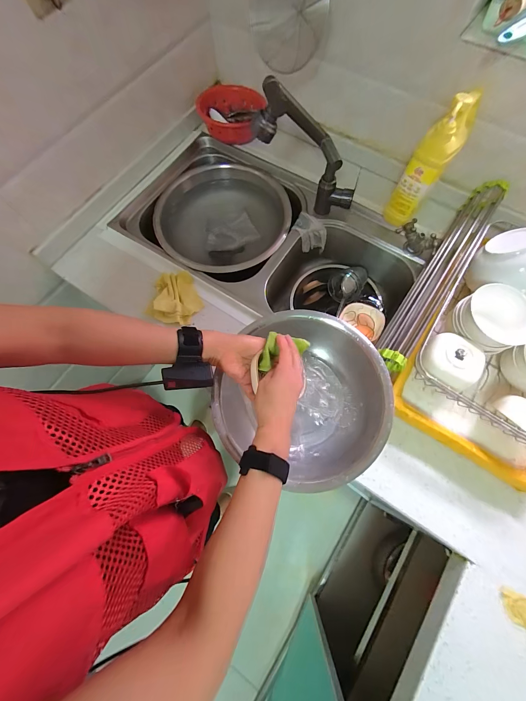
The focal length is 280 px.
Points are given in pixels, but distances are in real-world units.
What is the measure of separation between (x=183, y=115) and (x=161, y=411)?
2.640 feet

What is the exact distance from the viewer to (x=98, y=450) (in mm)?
284

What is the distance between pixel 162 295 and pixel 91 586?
0.51 metres

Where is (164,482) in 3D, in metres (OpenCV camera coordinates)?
(-0.108, 0.145, 0.307)

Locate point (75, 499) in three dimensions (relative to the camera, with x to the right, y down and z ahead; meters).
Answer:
(-0.154, 0.122, 0.230)

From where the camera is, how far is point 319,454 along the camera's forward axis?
1.661 ft

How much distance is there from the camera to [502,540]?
48.4cm

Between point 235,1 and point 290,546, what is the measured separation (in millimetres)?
1692

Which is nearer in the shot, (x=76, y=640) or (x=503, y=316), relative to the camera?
(x=76, y=640)

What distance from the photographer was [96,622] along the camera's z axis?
21.8cm

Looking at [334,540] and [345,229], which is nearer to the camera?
[345,229]

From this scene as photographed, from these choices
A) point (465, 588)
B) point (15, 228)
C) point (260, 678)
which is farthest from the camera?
point (260, 678)

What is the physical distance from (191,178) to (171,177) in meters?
0.05

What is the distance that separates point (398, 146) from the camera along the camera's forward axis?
671 millimetres

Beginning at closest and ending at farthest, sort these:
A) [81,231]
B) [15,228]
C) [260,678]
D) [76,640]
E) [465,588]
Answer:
[76,640]
[465,588]
[15,228]
[81,231]
[260,678]

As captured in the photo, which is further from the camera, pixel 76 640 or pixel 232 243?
pixel 232 243

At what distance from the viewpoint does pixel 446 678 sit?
1.406 feet

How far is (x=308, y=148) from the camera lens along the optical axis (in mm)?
796

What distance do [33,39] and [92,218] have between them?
29.2cm

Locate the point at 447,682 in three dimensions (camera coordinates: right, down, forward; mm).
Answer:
(281, 507, 428)

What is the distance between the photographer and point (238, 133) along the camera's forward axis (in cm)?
72.1

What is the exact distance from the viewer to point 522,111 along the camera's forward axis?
51.7 centimetres

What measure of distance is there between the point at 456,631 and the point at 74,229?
106.9 centimetres
